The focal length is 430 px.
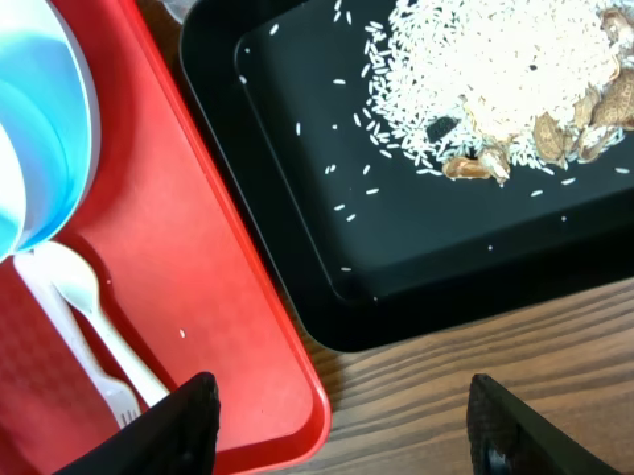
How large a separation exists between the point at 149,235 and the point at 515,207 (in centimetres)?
21.9

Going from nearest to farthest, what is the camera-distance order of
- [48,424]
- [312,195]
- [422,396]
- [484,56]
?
[484,56], [312,195], [422,396], [48,424]

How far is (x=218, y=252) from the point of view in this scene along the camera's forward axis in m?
0.270

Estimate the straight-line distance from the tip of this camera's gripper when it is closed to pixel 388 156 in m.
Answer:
0.159

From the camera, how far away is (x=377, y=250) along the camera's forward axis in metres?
0.247

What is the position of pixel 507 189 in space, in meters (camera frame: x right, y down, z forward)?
(0.101, -0.025, 0.220)

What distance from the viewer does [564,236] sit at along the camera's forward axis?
221 millimetres

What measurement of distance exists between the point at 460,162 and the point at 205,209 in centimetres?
15.0

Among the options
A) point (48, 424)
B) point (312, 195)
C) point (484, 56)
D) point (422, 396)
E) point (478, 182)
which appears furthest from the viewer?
point (48, 424)

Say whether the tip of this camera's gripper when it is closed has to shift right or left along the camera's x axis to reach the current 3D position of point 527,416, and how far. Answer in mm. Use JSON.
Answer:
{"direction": "right", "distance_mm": 30}

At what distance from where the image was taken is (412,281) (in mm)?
249

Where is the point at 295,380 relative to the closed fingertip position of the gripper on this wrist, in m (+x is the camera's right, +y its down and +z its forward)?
(-0.019, 0.061, 0.193)

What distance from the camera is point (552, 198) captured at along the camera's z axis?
0.711 ft

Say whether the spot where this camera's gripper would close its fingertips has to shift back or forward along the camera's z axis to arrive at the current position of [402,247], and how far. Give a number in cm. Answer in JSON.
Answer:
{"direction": "forward", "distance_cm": 14.9}

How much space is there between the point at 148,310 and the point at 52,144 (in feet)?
0.386

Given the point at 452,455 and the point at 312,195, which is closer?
the point at 312,195

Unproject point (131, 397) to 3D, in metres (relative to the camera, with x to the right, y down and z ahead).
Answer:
(-0.134, 0.116, 0.317)

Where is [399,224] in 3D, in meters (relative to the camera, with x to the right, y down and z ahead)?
(0.047, -0.007, 0.240)

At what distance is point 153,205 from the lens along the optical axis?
0.885 feet

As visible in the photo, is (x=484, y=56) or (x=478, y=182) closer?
(x=484, y=56)

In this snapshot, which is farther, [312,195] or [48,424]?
[48,424]

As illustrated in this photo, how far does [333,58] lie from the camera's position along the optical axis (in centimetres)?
22.1

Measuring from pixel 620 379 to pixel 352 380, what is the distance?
16.2 cm

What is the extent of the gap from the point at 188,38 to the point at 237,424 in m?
0.252

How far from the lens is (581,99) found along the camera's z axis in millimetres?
193

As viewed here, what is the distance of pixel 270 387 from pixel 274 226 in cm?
12.7

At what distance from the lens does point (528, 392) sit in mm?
258
